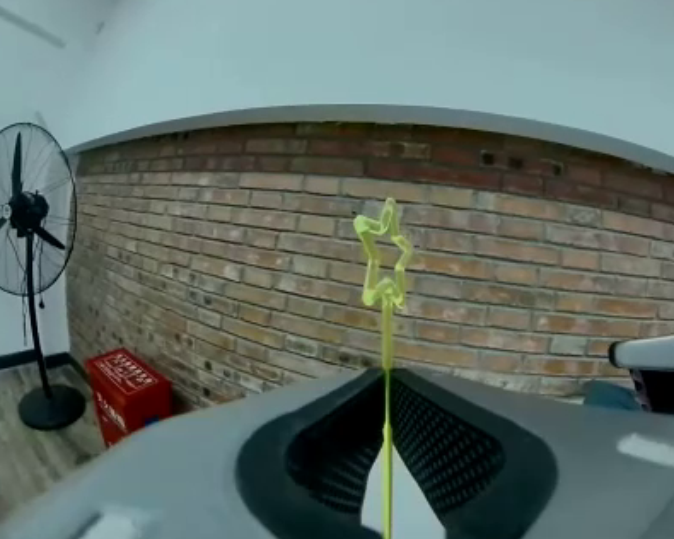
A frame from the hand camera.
The real-world distance between the spot at pixel column 212, row 234 and the spot at pixel column 316, row 186 is approximately 40.5 cm.
Behind the spot at pixel column 309, row 231, at a greater camera distance, sits the spot at pixel column 212, row 234, by 12.2 cm.
Between the spot at pixel column 268, row 381 and the spot at pixel column 521, row 353, the greater distance from the camera belongs to the spot at pixel column 268, row 381.
From the viewpoint of this photo, the spot at pixel column 316, row 186 is 71.0 cm away.
In this image, the depth of the spot at pixel column 272, row 69 is roughly 58.3 cm.
